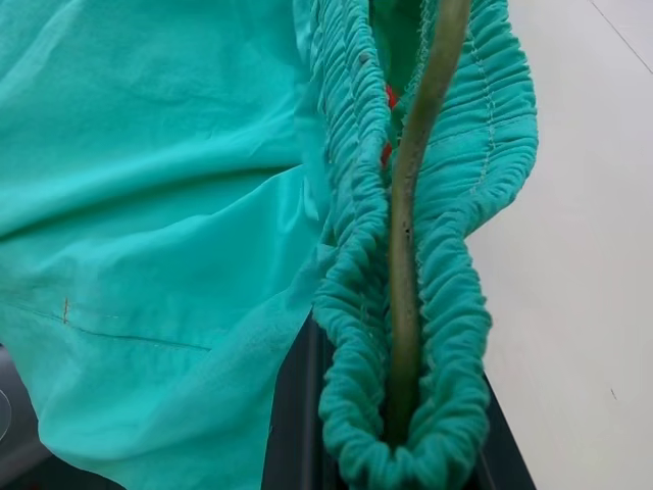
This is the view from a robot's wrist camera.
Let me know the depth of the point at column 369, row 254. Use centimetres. approx. 6.7 centimetres
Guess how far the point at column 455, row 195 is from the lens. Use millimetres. approx. 73 millimetres
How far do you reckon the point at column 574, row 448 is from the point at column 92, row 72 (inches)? approx. 10.6 inches
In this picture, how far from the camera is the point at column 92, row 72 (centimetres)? approx. 14.4 centimetres
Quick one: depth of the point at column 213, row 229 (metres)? approx. 0.126 metres
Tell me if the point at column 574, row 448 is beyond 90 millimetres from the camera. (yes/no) yes
